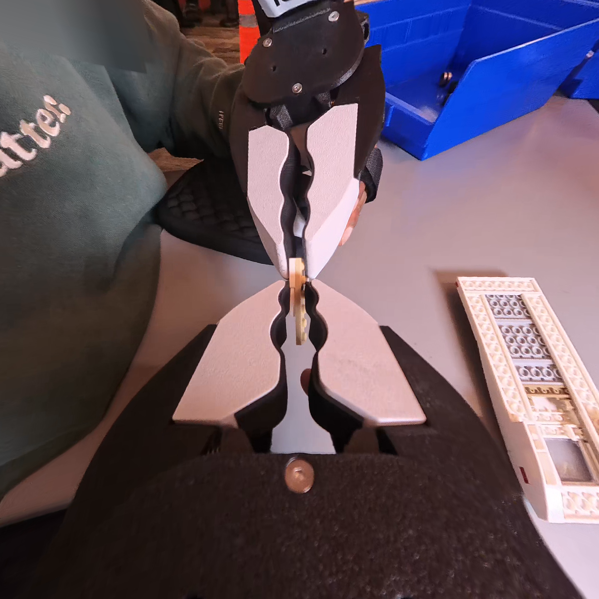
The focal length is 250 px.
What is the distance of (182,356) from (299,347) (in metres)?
0.127

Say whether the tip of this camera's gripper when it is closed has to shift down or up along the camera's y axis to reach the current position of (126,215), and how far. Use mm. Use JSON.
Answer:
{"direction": "up", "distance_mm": 58}

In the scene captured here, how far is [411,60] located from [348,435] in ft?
1.919

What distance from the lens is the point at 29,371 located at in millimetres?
131

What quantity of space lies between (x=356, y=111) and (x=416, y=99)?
39.5 centimetres

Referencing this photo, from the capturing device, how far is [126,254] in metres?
0.218

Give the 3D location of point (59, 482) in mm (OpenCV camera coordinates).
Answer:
(-150, 115, 157)

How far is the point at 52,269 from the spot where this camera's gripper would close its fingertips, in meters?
0.146

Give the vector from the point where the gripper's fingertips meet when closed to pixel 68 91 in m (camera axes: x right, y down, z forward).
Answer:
(-0.146, -0.123, 0.015)

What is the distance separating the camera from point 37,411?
132 mm

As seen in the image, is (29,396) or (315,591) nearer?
(315,591)

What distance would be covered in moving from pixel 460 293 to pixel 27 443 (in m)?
0.298

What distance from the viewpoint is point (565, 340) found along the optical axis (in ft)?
0.611

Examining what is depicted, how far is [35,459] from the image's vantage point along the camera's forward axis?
154 millimetres

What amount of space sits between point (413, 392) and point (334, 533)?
0.040 meters

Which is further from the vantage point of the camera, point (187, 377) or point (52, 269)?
point (52, 269)

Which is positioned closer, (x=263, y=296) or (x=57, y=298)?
(x=263, y=296)

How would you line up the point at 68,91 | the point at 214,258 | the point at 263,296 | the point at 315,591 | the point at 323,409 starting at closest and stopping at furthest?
1. the point at 315,591
2. the point at 323,409
3. the point at 263,296
4. the point at 68,91
5. the point at 214,258

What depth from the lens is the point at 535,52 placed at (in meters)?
0.269

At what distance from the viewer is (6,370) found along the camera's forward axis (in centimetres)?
12.2

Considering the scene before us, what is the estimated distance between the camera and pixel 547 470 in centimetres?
13.9

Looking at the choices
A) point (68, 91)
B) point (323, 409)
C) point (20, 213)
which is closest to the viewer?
point (323, 409)

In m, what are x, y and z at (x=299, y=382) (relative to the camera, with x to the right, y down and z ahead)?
(0.000, 0.062, 0.187)

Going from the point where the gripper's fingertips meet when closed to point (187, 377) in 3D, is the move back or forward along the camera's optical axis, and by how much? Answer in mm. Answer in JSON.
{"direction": "back", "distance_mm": 70}

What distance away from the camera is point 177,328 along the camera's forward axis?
0.690 ft

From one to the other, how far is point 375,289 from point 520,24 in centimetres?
49.7

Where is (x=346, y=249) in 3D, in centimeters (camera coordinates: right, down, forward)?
(4.7, -5.0, 25.2)
